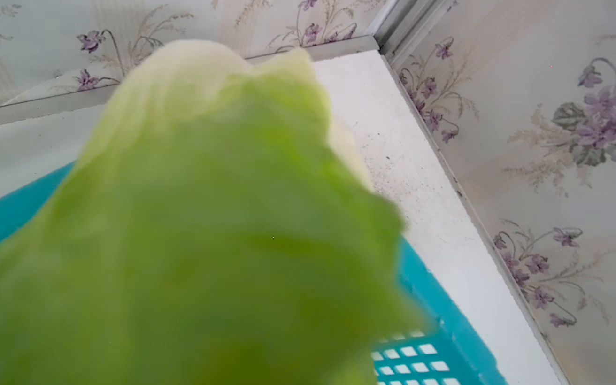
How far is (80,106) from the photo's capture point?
245 millimetres

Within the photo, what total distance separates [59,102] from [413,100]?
424 millimetres

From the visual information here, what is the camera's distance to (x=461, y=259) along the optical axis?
0.342m

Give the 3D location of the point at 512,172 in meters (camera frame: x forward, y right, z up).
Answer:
(0.402, 0.227, 0.020)

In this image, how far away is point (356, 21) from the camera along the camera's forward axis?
41.4 cm

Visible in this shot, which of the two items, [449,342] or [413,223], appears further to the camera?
[413,223]

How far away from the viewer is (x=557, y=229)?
38.4cm

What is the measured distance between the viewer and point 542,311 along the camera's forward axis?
1.368ft

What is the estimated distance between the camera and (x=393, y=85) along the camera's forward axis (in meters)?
0.393

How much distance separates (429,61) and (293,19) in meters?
0.192

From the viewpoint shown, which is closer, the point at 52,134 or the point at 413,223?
the point at 52,134

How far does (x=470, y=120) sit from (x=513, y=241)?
0.145 m

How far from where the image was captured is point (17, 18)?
0.200m

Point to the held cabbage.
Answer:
(194, 270)

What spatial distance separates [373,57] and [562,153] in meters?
0.212

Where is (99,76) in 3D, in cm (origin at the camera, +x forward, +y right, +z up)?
(26.7, -19.1, 10.0)

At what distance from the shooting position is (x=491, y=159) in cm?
41.6

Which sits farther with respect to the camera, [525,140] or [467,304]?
[525,140]
